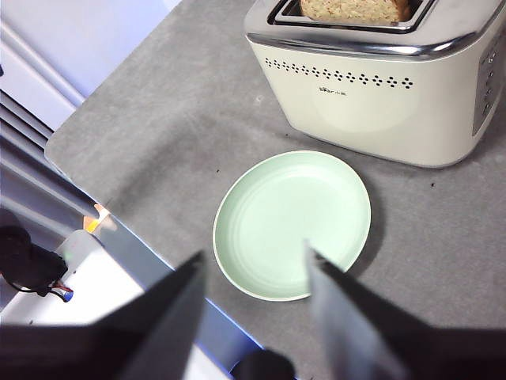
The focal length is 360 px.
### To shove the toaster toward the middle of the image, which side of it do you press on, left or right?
right

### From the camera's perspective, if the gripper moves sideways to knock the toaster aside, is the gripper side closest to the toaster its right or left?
right

